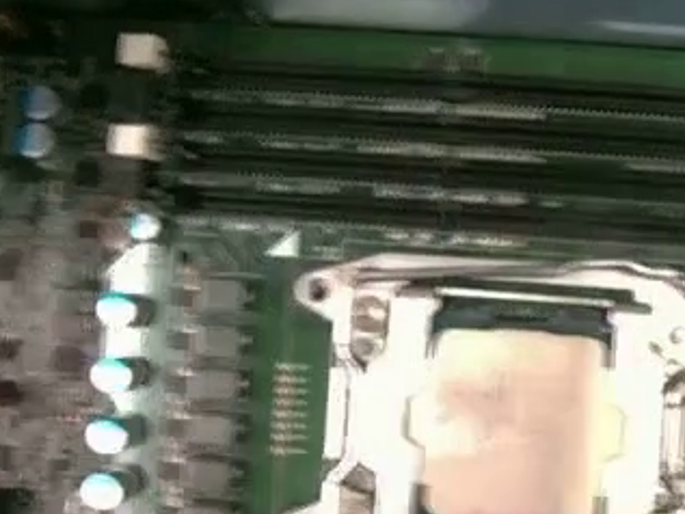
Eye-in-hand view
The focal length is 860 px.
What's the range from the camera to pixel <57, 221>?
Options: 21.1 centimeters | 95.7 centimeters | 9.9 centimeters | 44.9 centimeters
21.1 centimeters
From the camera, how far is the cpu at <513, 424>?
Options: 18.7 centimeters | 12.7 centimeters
18.7 centimeters
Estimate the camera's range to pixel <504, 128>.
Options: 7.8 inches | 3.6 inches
7.8 inches
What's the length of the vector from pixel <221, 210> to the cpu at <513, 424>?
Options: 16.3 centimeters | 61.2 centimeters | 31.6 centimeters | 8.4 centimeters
8.4 centimeters
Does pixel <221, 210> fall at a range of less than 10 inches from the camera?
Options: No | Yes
Yes
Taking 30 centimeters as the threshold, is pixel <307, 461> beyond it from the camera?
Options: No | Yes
No
